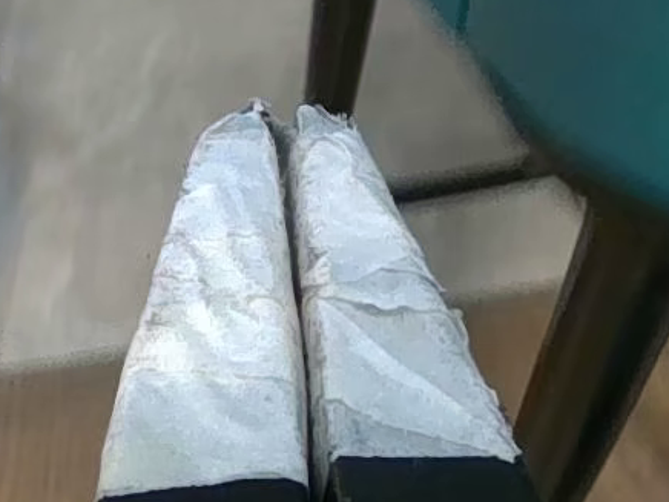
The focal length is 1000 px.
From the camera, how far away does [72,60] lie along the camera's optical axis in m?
1.124

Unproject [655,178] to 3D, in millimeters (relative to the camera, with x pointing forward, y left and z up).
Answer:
(266, -80, 19)

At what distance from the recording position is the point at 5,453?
837 millimetres

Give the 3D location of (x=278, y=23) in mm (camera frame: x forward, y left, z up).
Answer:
(1163, 69, 268)

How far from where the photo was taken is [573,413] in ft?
1.384

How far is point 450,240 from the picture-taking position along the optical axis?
0.980m

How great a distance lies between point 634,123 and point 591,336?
148mm

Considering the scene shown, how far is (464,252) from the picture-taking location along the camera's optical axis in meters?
0.968

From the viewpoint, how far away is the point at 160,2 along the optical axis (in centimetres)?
118.8

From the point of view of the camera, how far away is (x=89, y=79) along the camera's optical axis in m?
1.107

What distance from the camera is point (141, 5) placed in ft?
3.884

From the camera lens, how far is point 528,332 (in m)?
0.922

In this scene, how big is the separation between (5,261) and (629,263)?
733 mm

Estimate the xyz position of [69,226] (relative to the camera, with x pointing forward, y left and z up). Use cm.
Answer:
(98.0, 26.8, 2.5)
